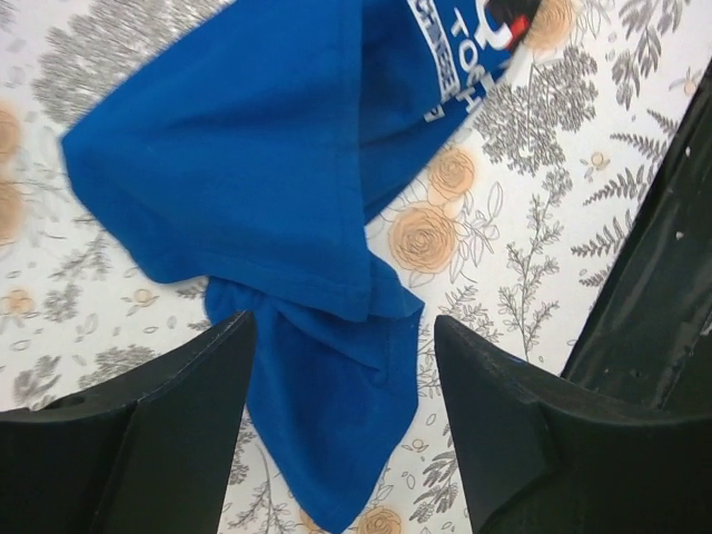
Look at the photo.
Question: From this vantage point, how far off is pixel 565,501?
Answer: 6.3 centimetres.

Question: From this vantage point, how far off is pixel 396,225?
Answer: 24.9 centimetres.

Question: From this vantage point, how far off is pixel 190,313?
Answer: 24.2 centimetres.

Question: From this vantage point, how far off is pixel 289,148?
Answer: 18.0 centimetres.

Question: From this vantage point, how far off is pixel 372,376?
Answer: 23.7 centimetres.

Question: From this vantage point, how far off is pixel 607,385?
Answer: 26.7 centimetres.

